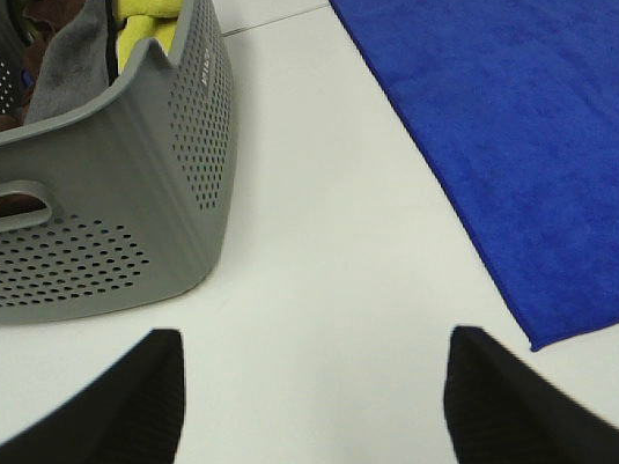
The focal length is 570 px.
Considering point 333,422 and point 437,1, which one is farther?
point 437,1

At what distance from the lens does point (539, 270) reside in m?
0.42

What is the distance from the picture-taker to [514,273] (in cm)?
41.9

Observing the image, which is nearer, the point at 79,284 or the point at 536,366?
the point at 536,366

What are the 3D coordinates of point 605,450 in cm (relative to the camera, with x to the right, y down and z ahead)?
(3.8, 2.8, 7.5)

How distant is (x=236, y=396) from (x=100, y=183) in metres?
0.17

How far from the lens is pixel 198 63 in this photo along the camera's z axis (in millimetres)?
465

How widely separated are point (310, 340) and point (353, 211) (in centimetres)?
12.6

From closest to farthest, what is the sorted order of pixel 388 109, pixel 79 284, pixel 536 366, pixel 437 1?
1. pixel 536 366
2. pixel 79 284
3. pixel 388 109
4. pixel 437 1

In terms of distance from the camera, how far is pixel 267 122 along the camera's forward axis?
0.59 metres

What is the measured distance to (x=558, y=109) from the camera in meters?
0.51

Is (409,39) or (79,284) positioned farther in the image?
(409,39)

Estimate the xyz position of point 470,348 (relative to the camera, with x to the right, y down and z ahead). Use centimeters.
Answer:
(3.0, 2.1, 10.6)

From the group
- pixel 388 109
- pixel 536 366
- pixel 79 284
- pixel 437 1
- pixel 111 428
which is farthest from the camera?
pixel 437 1

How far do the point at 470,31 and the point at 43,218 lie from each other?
467 millimetres

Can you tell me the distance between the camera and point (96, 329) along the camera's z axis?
46.8 centimetres

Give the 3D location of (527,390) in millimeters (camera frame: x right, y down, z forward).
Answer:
(34, 25, 91)

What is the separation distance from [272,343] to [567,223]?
241 millimetres

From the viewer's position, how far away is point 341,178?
0.52 m

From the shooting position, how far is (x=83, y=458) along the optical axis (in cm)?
7.3

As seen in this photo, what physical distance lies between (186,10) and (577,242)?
0.35 meters

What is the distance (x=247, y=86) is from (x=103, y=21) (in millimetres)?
180

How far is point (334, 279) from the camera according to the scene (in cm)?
45.0
